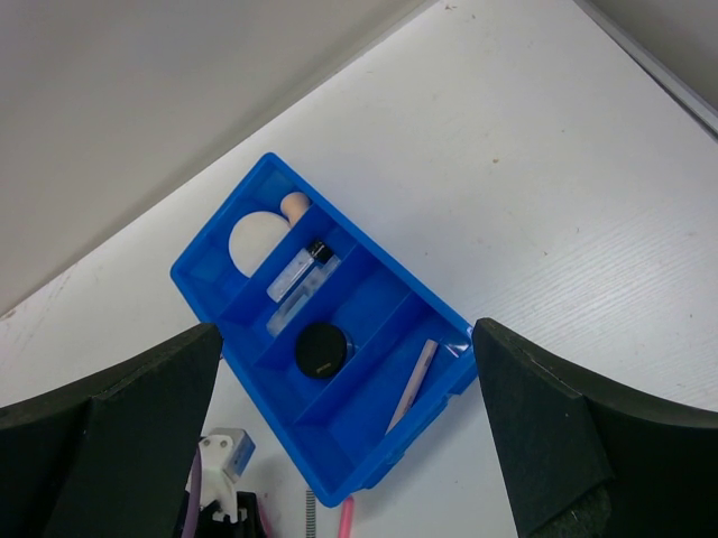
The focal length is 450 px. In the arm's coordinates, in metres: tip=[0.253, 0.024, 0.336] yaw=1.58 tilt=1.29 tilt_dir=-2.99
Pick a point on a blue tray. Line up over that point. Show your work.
Blue tray: at (330, 423)
Spot straight below the gripper: (508, 403)
Offset right in the image ≈ -0.183 m
Offset up in the image ≈ -0.011 m
Image right, in the arm's axes = (cos(yaw), sin(yaw)) = (cos(1.58), sin(1.58)) = (-0.009, 1.000)
Image up, in the arm's axes = (-sin(yaw), cos(yaw)) = (-1.000, -0.009)
Move = offset right × image right + offset up × image up = -0.183 × (-0.009, 1.000) + (-0.011) × (-1.000, -0.009) = (0.013, -0.183) m
Goal = tip + move = (0.253, 0.024) + (0.013, -0.183) = (0.266, -0.159) m
Distance to move = √(0.013² + (-0.183)²) = 0.183 m
Lined up before the move (within 0.02 m)? 0.183 ≥ 0.02, so no
